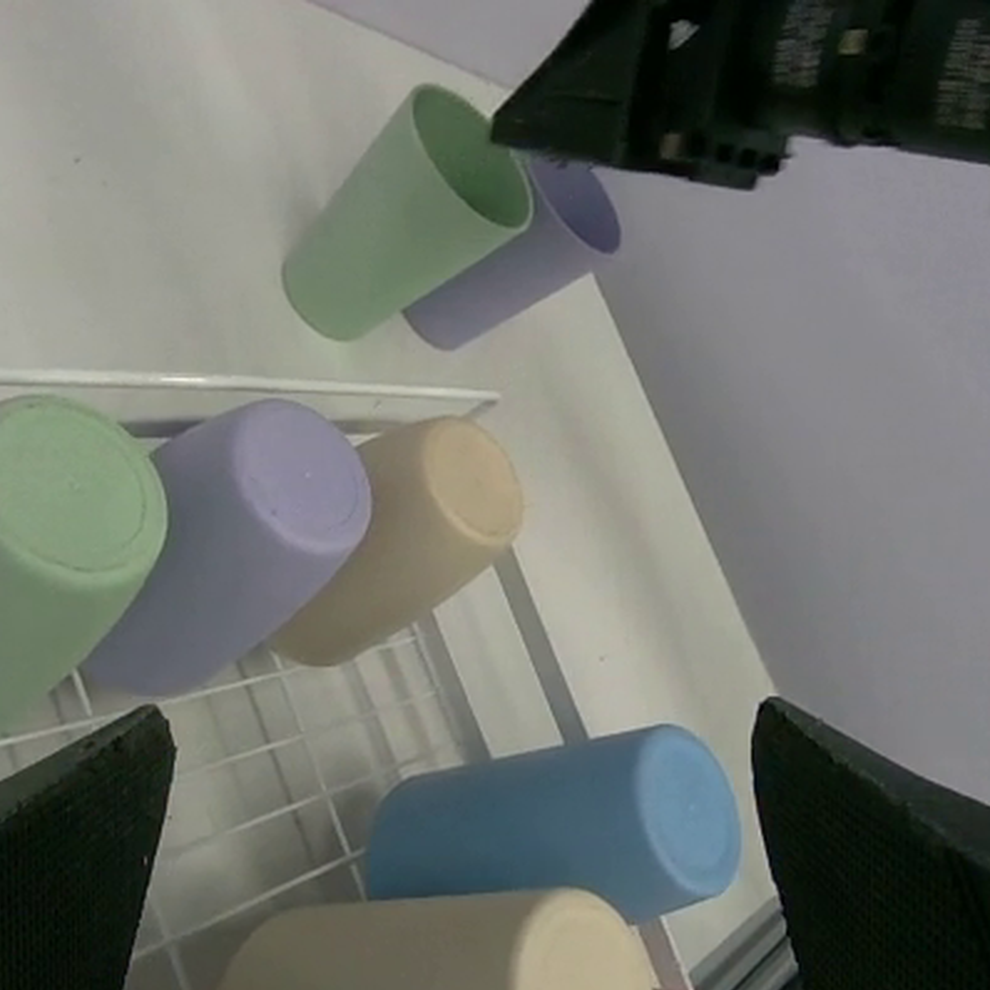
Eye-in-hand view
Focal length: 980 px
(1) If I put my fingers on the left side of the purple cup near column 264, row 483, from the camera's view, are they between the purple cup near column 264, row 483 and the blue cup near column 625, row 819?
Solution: No
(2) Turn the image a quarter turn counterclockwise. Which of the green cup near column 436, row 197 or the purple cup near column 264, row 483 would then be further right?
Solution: The purple cup
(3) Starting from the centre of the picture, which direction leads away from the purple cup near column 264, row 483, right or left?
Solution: Right
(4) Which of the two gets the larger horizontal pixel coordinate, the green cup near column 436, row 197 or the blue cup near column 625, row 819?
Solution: The blue cup
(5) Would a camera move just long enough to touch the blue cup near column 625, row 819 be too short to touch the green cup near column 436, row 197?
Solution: Yes
